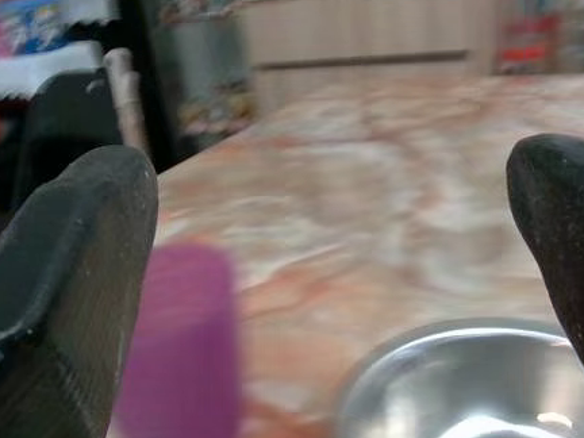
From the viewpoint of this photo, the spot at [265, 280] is 38.7 cm away.
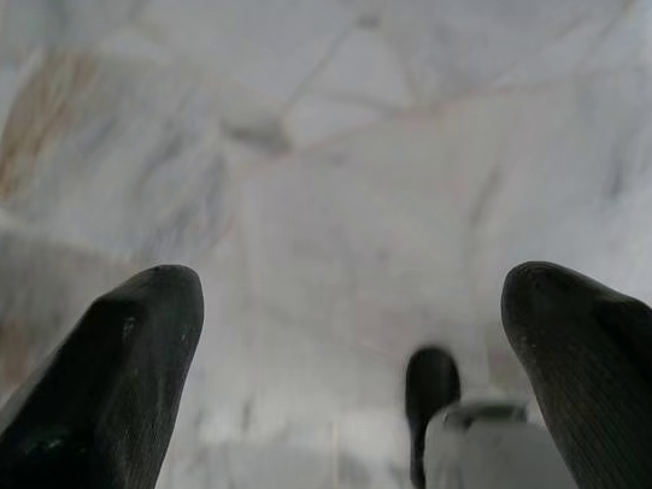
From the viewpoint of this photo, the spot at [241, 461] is 67.1 cm away.
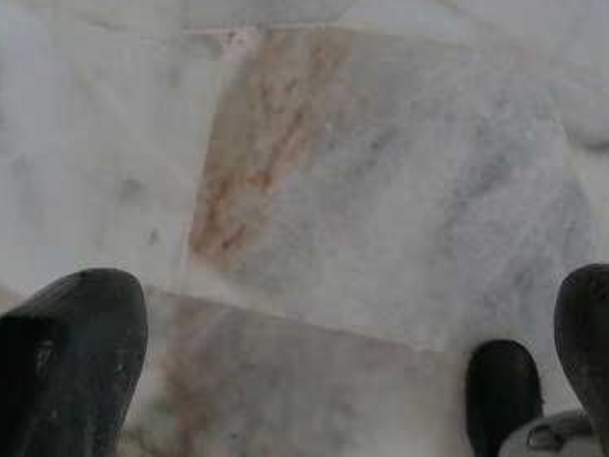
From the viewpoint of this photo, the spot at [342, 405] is 68.2 cm away.
